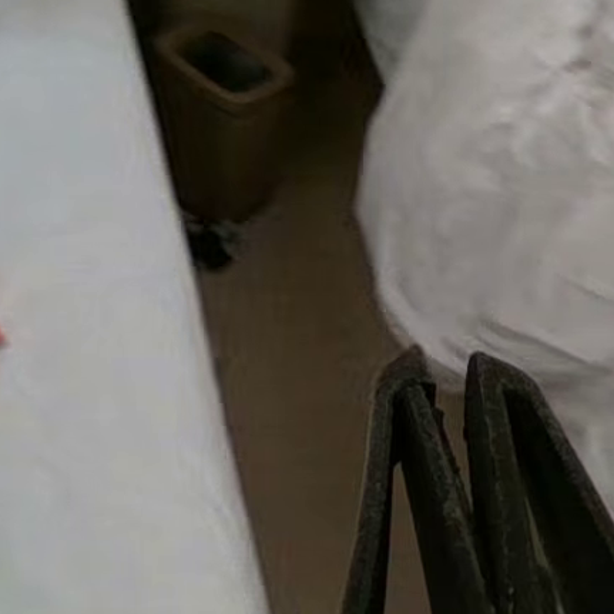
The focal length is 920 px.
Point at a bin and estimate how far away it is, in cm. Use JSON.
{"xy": [224, 77], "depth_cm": 159.2}
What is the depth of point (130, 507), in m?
0.746
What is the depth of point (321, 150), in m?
1.895
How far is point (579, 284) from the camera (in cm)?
101.5
